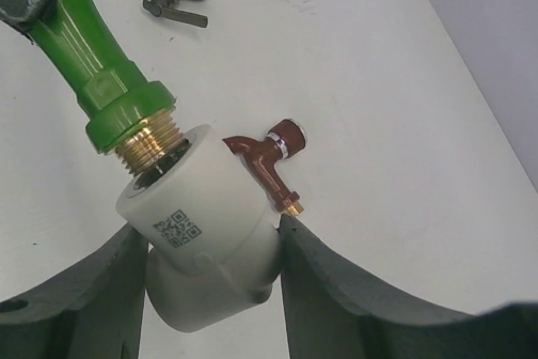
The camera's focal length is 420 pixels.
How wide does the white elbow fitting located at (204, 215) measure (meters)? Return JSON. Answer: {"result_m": 0.037}
